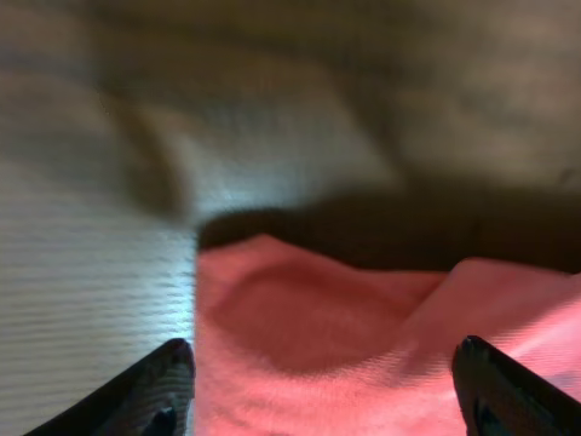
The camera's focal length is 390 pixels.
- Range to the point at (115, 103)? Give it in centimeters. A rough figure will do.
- About 11 centimeters
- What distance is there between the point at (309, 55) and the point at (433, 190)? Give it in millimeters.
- About 60 millimeters
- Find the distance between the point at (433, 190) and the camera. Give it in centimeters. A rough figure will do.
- About 13 centimeters
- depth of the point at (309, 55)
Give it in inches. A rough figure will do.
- About 4 inches
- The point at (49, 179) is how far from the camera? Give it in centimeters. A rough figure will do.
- About 11 centimeters
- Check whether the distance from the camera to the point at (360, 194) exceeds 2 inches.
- Yes
